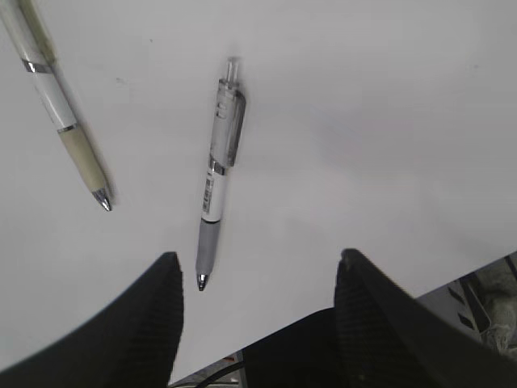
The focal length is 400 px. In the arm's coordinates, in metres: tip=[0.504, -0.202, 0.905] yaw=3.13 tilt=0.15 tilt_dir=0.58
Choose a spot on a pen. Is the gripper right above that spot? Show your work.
Pen: pixel (230, 105)
Spot straight below the gripper: (278, 124)
Offset right in the image ≈ -0.025 m
Offset up in the image ≈ 0.013 m
Image right, in the arm's axes = (cos(yaw), sin(yaw)) = (cos(3.13), sin(3.13)) = (-1.000, 0.012)
Image up, in the arm's axes = (-sin(yaw), cos(yaw)) = (-0.012, -1.000)
Move = offset right · image right + offset up · image up = -0.025 · (-1.000, 0.012) + 0.013 · (-0.012, -1.000) = (0.025, -0.013) m
Target = tip + move = (0.504, -0.202) + (0.025, -0.013) = (0.529, -0.215) m
Length of the move = √(0.025² + (-0.013)²) = 0.028 m
Lined up (within 0.02 m)? 0.028 ≥ 0.02, so no
